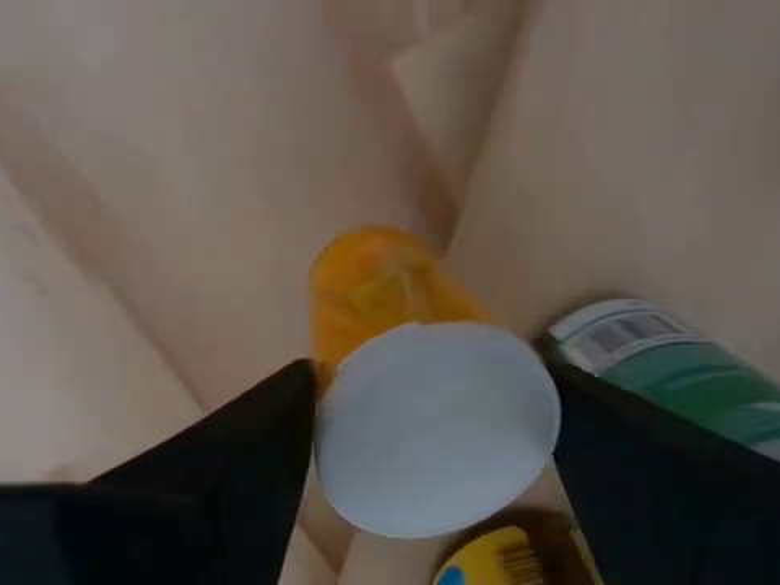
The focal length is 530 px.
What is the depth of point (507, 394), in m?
0.091
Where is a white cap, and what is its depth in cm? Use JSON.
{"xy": [439, 413], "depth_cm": 9.0}
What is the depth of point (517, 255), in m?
0.172
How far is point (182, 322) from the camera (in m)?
0.216
